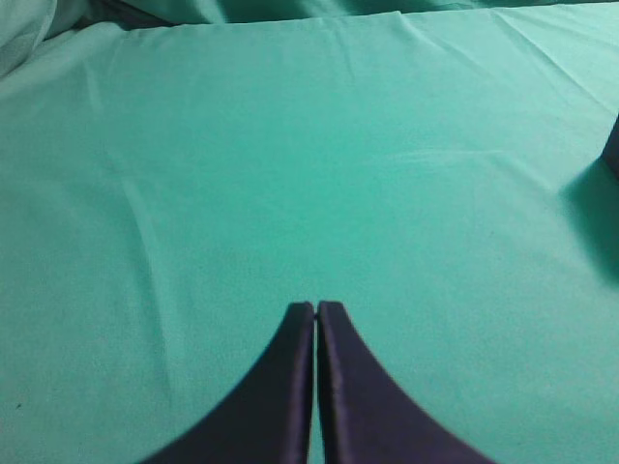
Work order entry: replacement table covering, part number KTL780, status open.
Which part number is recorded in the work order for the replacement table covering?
The part number recorded in the work order is KTL780.
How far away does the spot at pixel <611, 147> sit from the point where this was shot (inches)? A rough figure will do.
approximately 15 in
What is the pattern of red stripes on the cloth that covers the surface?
There are no stripes; it is plain green.
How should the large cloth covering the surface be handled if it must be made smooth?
Pull it gently outward from its edges so that the creases flatten without disturbing anything resting on it.
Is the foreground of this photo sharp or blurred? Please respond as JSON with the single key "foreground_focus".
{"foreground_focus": "blurred"}
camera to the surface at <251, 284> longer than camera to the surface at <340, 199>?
nope
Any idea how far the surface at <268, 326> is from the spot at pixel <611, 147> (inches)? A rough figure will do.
approximately 12 in
